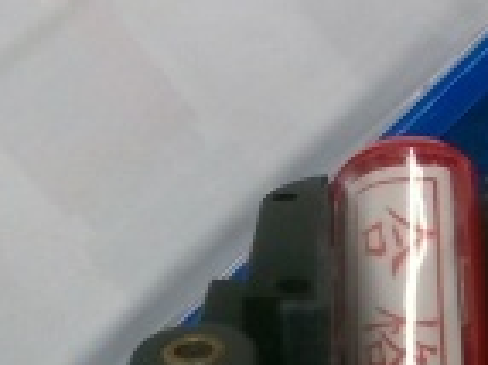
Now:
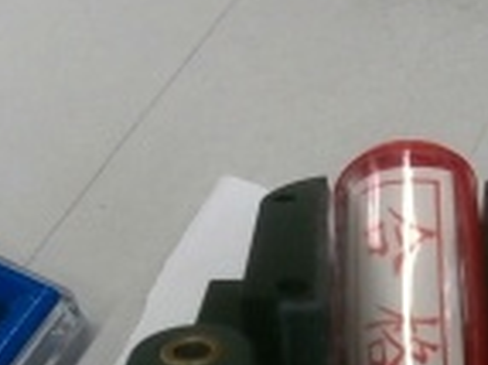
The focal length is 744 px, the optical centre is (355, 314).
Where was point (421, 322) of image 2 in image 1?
moved
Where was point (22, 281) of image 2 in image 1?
out of view
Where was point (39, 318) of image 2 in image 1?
out of view
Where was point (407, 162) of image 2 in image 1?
moved
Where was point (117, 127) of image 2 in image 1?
out of view
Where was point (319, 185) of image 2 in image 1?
on the gripper
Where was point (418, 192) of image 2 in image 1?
moved
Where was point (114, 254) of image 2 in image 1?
out of view
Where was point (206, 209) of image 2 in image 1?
out of view
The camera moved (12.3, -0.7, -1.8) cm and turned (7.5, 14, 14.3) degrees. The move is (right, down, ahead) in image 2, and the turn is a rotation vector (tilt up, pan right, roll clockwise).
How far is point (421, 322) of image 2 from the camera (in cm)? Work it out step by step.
Match in image 1: it moved, so can't triangulate
Estimated depth: about 10.1 cm
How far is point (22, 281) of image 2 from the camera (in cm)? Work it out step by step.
Match in image 1: out of view, so can't triangulate
Estimated depth: about 17.2 cm
